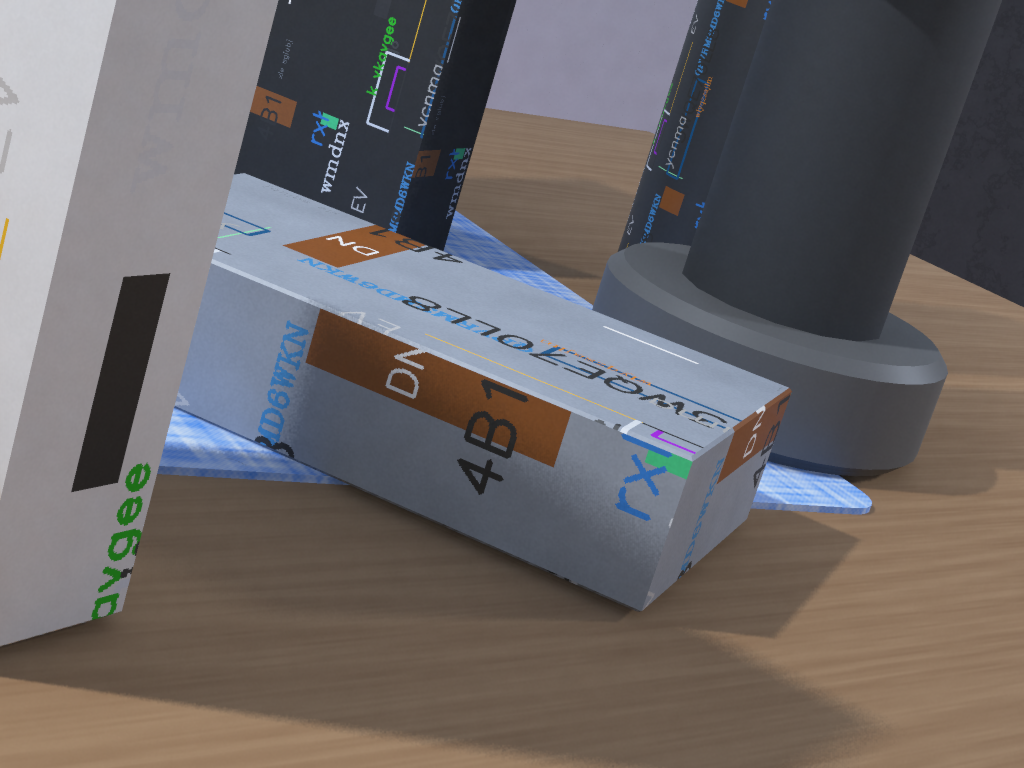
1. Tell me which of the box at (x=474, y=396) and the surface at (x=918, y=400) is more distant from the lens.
surface at (x=918, y=400)
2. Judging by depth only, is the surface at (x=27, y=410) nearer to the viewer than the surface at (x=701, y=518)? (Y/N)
Y
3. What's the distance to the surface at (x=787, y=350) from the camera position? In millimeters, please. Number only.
552
